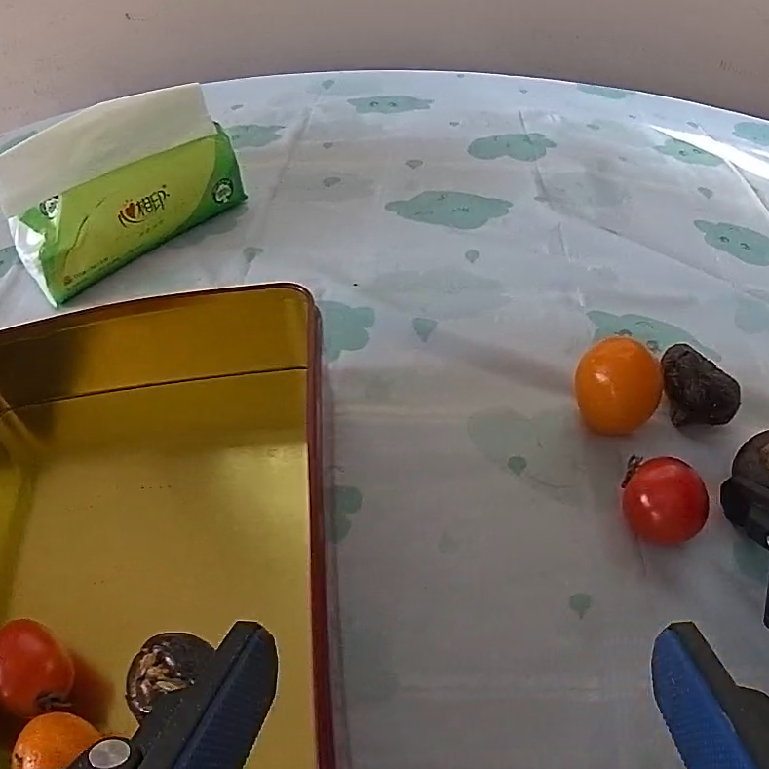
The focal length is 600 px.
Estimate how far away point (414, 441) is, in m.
0.232
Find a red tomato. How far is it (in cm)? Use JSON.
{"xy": [665, 501], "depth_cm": 19.5}
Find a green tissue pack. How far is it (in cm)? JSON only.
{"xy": [113, 180], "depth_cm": 25.4}
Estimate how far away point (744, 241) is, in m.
0.336
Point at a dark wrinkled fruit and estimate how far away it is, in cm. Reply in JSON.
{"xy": [703, 396], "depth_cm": 22.5}
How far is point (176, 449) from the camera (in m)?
0.223
